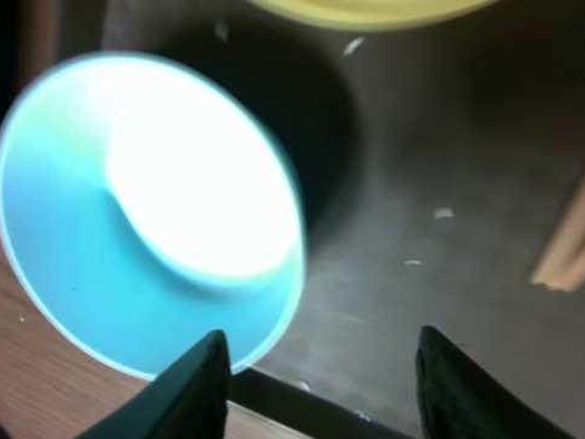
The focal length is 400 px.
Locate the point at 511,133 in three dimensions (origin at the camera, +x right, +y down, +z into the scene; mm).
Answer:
(82, -32, 143)

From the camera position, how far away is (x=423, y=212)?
0.160m

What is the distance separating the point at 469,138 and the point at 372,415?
0.458ft

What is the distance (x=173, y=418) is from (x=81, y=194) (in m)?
0.143

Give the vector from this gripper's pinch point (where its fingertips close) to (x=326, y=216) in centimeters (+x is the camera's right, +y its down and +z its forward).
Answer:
(0.9, -3.6, 7.6)

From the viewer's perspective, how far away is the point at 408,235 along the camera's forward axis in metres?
0.164

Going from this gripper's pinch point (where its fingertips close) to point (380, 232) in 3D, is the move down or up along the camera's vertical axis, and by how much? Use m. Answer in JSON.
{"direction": "up", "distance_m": 0.029}

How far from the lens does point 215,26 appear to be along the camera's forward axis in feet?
0.524

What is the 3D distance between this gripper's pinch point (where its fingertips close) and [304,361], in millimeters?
106

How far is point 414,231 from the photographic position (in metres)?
0.163

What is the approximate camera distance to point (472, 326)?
6.64 inches

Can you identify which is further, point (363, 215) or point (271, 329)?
point (363, 215)

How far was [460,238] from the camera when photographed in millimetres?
159

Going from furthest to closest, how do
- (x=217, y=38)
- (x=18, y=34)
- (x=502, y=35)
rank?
(x=18, y=34)
(x=217, y=38)
(x=502, y=35)

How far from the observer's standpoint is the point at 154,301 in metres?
0.184

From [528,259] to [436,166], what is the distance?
5.3 centimetres

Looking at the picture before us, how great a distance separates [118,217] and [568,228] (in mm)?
193

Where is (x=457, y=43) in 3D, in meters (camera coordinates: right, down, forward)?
(0.060, -0.064, 0.140)

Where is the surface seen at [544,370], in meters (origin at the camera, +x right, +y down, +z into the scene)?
(0.111, 0.066, 0.166)

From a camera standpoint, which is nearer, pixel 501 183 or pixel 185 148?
pixel 501 183

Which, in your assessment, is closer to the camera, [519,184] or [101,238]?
[519,184]

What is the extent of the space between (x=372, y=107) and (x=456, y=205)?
0.169ft

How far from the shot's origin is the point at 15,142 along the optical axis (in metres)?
0.145

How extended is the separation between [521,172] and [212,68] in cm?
13.0

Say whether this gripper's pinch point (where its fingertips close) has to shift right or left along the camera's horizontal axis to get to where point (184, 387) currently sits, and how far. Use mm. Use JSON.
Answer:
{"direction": "left", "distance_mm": 24}

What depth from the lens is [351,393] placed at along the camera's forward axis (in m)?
0.194

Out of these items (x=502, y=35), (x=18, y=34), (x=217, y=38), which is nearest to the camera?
(x=502, y=35)
